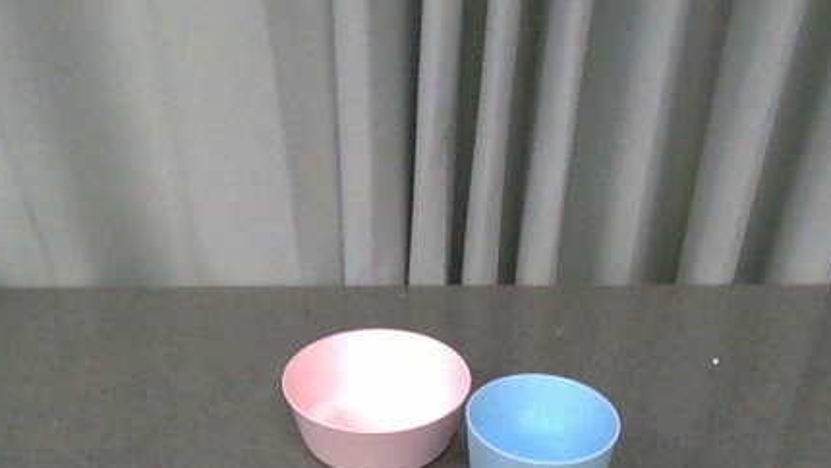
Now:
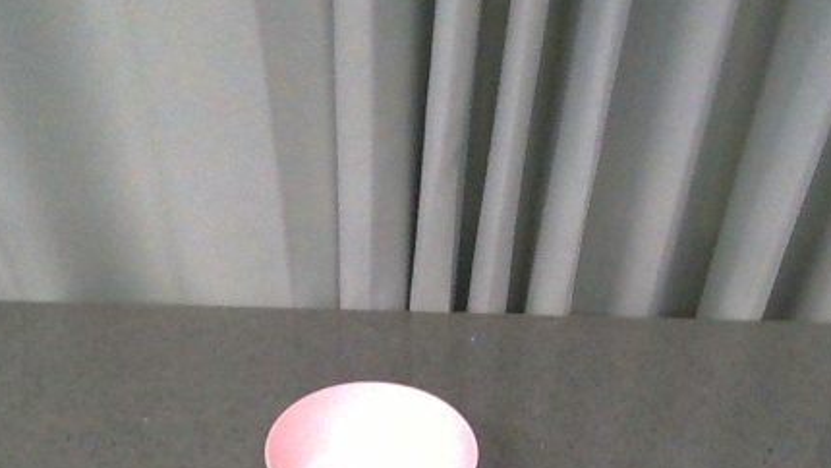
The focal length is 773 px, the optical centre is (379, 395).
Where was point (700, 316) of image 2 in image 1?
[678, 282]
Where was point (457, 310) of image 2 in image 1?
[452, 283]
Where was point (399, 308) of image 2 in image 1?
[399, 282]
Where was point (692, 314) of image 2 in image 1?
[671, 280]
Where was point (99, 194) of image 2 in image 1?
[125, 185]
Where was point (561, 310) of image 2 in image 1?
[548, 280]
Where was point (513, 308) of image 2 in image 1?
[503, 280]
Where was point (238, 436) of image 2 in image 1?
[256, 386]
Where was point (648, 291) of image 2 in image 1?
[626, 260]
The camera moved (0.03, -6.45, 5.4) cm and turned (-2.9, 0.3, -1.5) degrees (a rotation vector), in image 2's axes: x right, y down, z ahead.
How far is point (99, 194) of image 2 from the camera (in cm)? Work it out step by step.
Match in image 1: (125, 185)
Lens distortion: small
Corrected for the turn = (125, 185) rotated by (2.9, -0.3, 1.5) degrees = (123, 135)
Shift in y = 135 − 194 = -59 px
Pixels from centre = 135 − 395 = -260 px
Depth = (focal length × move down − pixels from centre × move ahead) ÷ shift = (773 × (-6.45) − (-260) × 5.4) ÷ (-59) = (-4985.85 − (-1404)) ÷ (-59) = -3581.85 ÷ (-59) = 60.7 cm
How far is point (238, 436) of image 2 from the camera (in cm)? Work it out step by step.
Match in image 1: (256, 386)
Lens distortion: small
Corrected for the turn = (256, 386) rotated by (2.9, -0.3, 1.5) degrees = (252, 344)
Shift in y = 344 − 436 = -92 px
Pixels from centre = 344 − 395 = -51 px
Depth = (focal length × move down − pixels from centre × move ahead) ÷ shift = (773 × (-6.45) − (-51) × 5.4) ÷ (-92) = (-4985.85 − (-275.4)) ÷ (-92) = -4710.45 ÷ (-92) = 51.2 cm
